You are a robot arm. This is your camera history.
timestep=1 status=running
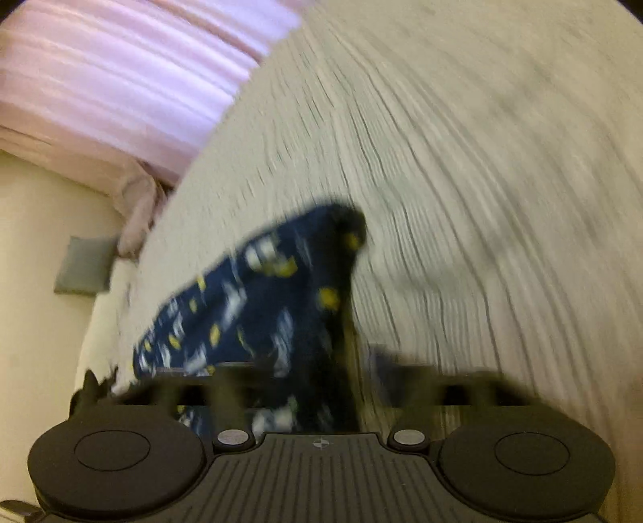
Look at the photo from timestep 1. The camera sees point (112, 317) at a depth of 4.1ft.
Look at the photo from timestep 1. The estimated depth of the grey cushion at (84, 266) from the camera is 4.4ft.
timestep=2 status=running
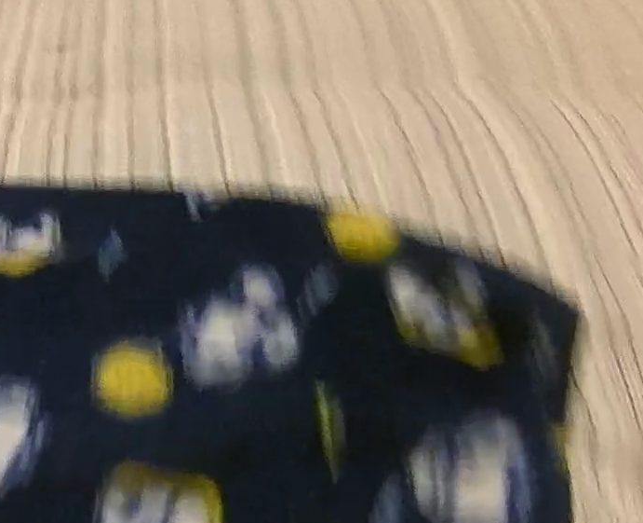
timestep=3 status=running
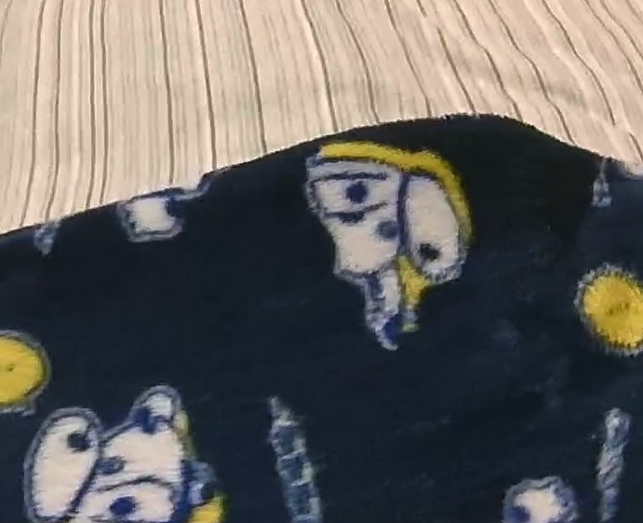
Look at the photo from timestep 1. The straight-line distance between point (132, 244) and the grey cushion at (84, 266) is 1.1ft.
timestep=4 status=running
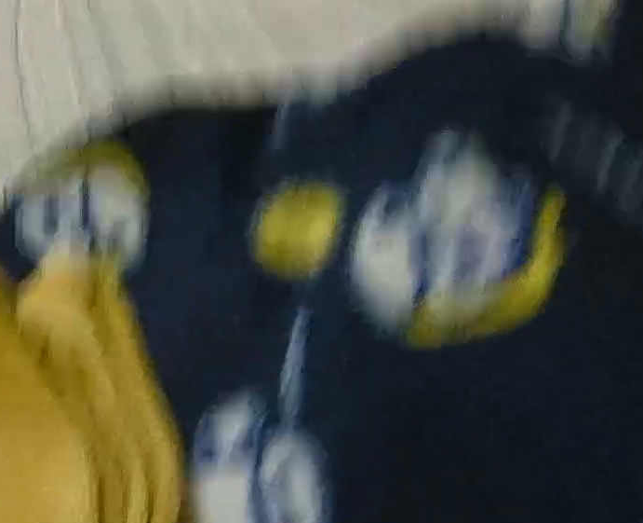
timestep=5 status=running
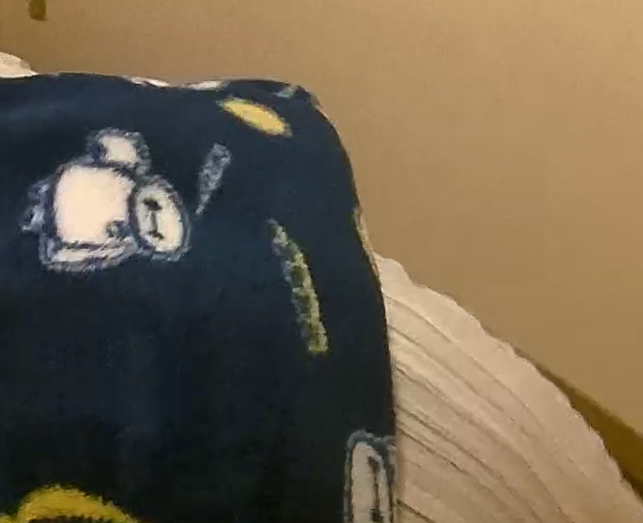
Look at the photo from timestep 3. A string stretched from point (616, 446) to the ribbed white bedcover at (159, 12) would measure 1.0ft.
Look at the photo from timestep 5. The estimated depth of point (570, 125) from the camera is 3.2ft.
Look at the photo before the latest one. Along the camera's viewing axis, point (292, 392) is 0.6ft out.
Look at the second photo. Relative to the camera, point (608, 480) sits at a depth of 0.8ft.
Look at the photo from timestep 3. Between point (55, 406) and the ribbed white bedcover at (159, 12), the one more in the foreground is point (55, 406).
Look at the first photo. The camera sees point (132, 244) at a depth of 4.6ft.
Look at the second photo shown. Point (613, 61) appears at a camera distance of 1.5ft.
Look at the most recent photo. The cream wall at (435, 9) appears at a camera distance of 3.4ft.
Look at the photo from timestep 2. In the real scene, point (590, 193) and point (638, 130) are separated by 0.3ft, point to point.
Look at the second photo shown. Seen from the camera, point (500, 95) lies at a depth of 1.3ft.
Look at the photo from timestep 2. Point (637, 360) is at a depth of 1.0ft.
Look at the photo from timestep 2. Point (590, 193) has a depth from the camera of 1.2ft.
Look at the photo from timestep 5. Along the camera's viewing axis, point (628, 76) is 2.9ft out.
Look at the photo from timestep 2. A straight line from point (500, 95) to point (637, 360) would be 0.6ft long.
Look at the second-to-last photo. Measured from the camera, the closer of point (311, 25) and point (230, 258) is point (230, 258).
